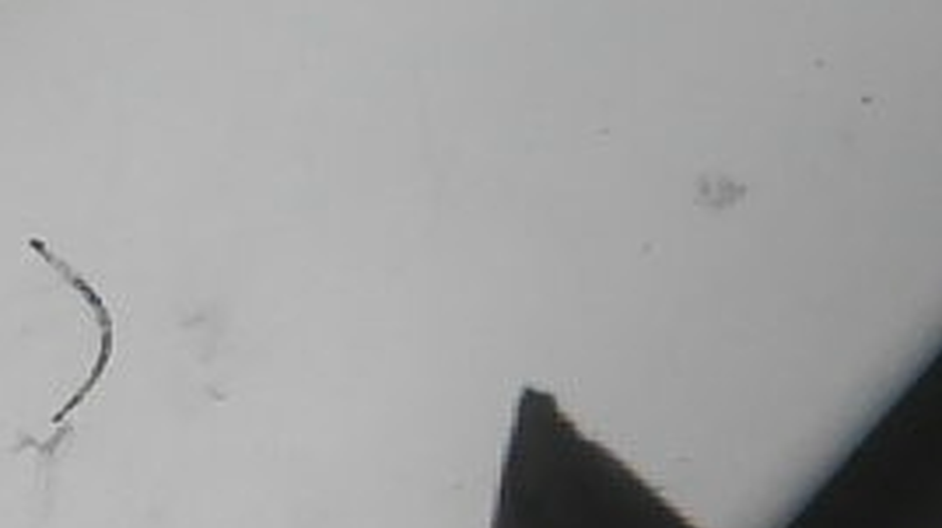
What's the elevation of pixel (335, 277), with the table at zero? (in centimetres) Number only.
0

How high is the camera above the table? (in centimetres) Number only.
34

